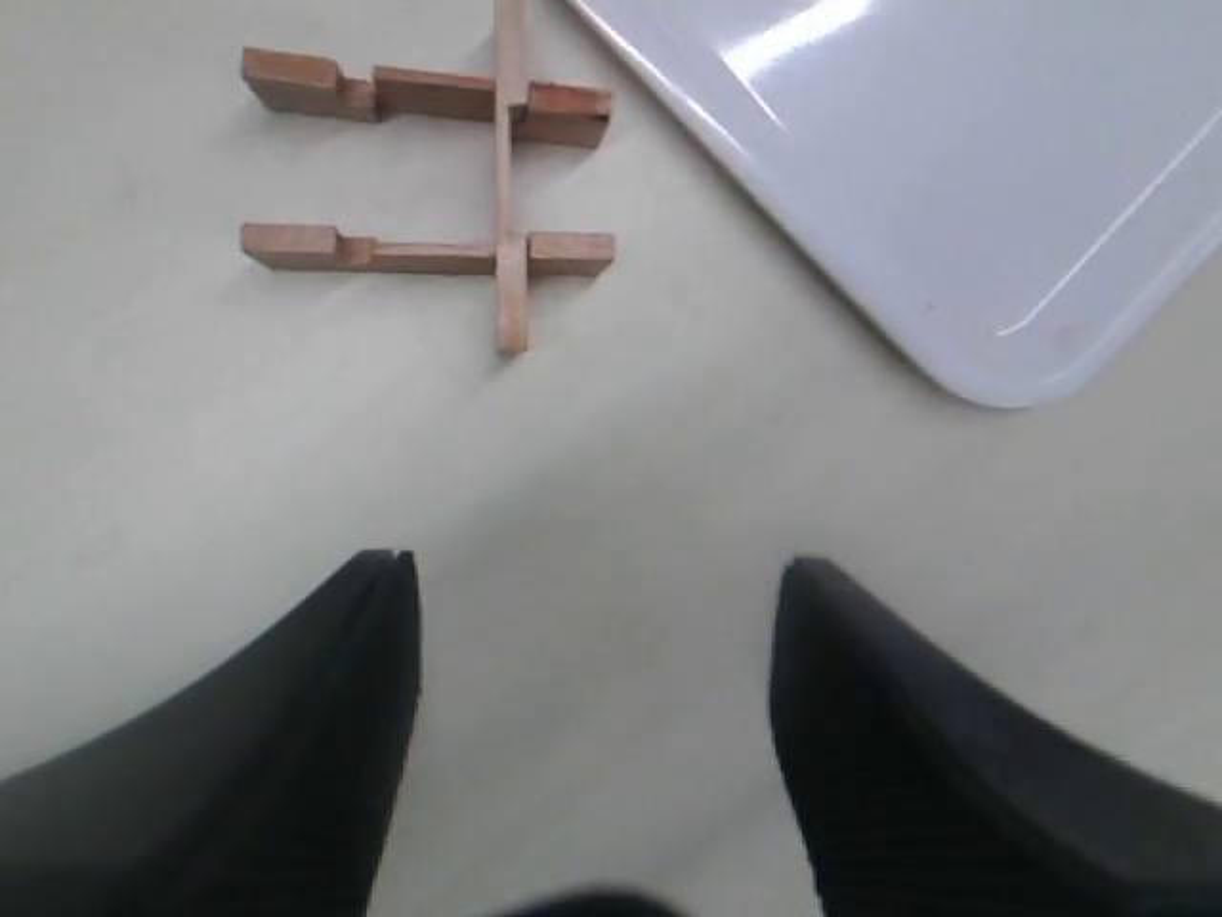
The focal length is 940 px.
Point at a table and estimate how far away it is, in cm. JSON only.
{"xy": [575, 440], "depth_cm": 22.1}
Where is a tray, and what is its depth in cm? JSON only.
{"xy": [917, 172], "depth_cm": 22.8}
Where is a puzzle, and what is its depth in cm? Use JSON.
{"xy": [501, 182], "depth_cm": 19.9}
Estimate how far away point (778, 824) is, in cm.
22.9
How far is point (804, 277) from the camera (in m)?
0.226
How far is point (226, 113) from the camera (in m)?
0.210
